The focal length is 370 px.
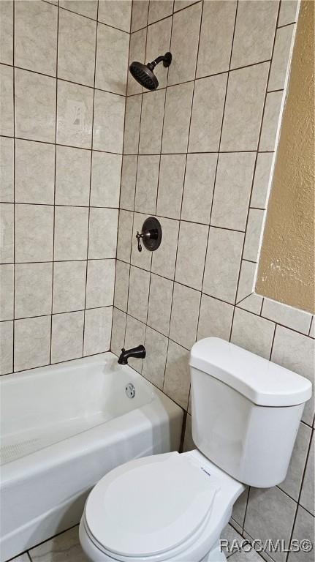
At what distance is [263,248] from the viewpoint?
1275 millimetres

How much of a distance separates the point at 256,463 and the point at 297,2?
4.62 feet

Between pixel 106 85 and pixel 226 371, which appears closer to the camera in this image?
pixel 226 371

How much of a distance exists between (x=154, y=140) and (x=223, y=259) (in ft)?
2.28

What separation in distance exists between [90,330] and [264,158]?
4.35 ft

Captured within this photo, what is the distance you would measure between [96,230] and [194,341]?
2.68 feet

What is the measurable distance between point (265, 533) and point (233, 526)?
0.16 metres

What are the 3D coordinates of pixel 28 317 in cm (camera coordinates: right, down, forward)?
(-65, 18, 185)

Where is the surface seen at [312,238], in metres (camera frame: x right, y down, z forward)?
(0.48, -0.13, 1.13)

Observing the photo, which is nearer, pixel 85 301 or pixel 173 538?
pixel 173 538

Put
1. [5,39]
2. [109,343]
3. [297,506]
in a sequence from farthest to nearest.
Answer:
[109,343] > [5,39] > [297,506]

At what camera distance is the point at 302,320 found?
1163 millimetres

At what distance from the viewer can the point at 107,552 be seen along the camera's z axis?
38.4 inches

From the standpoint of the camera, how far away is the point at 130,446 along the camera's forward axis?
4.93 ft

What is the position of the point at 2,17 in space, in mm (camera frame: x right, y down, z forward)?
(-628, -1064, 1491)

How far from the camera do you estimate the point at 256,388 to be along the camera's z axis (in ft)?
3.50

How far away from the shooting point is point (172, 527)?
1.04m

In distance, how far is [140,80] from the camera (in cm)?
150

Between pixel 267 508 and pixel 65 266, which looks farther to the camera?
pixel 65 266

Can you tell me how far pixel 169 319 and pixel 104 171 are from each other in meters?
0.84

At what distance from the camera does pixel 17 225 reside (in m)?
1.71

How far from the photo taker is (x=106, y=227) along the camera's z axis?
2008 mm

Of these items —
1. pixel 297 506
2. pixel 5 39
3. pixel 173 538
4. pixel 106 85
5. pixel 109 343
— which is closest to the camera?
pixel 173 538
